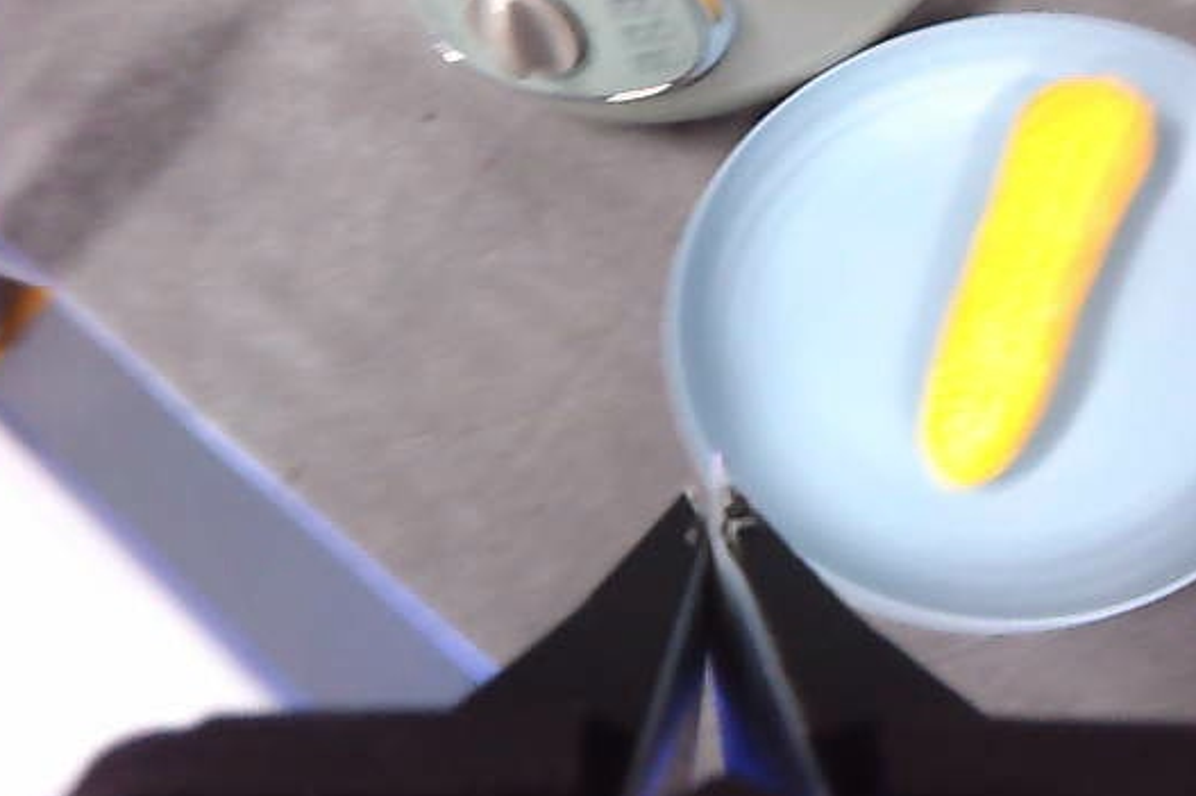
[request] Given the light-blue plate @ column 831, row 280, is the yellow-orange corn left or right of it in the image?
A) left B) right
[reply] B
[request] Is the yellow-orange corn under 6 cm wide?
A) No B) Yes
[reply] B
